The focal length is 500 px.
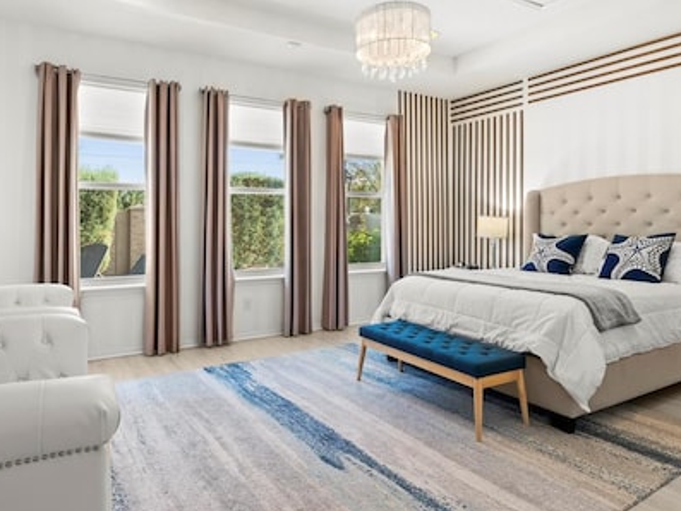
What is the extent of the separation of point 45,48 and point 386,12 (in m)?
2.84

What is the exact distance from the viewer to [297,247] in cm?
516

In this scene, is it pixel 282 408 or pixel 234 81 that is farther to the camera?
pixel 234 81

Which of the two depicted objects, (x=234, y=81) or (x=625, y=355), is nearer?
(x=625, y=355)

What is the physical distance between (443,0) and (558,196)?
236 centimetres

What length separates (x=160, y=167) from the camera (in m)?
4.27

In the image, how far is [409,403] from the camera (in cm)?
331

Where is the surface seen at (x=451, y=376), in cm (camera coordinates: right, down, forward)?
(62, 68, 293)

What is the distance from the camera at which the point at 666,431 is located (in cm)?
298

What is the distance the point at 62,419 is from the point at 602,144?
5187 millimetres

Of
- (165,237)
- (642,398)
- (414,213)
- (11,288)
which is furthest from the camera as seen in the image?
(414,213)

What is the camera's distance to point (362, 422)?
300 centimetres

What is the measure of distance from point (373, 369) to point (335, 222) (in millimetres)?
1915

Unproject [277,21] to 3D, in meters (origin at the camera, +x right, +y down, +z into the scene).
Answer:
(-0.56, -2.04, 4.19)

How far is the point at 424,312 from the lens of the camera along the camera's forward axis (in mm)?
3733

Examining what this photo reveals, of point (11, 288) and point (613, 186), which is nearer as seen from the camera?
point (11, 288)

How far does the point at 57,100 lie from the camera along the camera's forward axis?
3839mm

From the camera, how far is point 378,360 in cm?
428

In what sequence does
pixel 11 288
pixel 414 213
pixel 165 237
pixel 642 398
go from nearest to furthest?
pixel 11 288 → pixel 642 398 → pixel 165 237 → pixel 414 213

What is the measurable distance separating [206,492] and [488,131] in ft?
17.0

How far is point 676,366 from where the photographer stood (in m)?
3.59

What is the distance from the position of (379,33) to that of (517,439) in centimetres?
247

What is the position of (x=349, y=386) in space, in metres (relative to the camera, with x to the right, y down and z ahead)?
(0.05, 0.93, 3.62)
